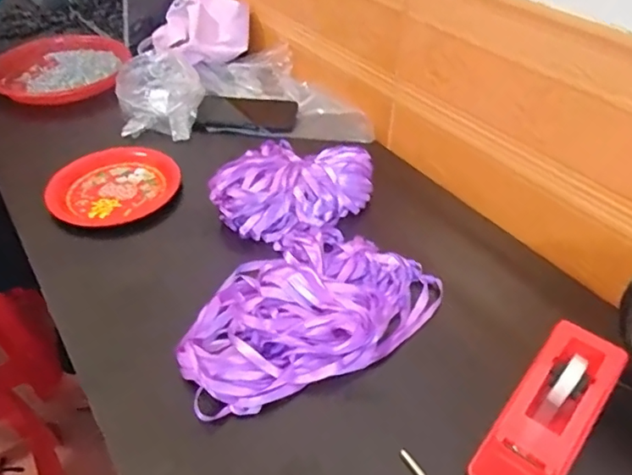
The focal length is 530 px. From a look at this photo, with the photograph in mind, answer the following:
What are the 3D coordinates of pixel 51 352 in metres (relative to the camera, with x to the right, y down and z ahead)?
(-0.628, 0.272, 1.270)

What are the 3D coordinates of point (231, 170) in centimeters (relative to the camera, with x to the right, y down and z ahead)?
(-10.7, -8.5, 67.6)

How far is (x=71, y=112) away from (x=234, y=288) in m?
0.572

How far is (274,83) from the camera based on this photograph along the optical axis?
912 mm

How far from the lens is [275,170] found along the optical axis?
65.9cm

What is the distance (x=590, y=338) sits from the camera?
45.7 cm

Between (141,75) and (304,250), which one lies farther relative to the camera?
(141,75)

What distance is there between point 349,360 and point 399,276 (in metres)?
0.128

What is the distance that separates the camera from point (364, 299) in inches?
21.96

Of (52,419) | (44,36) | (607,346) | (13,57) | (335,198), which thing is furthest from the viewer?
(52,419)

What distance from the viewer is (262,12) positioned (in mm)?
1181

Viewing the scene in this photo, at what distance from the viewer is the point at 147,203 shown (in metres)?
0.711

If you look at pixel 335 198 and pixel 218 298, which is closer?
pixel 218 298

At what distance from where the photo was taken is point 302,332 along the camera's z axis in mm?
509

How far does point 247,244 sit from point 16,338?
0.847 metres

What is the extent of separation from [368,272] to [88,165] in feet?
1.443

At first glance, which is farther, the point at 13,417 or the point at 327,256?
the point at 13,417

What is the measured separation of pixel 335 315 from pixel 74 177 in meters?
0.448

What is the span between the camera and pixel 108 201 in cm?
71.6

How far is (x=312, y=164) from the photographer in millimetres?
682

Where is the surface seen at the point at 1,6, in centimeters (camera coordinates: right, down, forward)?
(-79.1, -58.0, 134.4)

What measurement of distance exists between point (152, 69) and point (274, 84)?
20.9cm

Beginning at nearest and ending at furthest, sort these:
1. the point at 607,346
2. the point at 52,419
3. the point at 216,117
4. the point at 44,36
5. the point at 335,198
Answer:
the point at 607,346 → the point at 335,198 → the point at 216,117 → the point at 44,36 → the point at 52,419
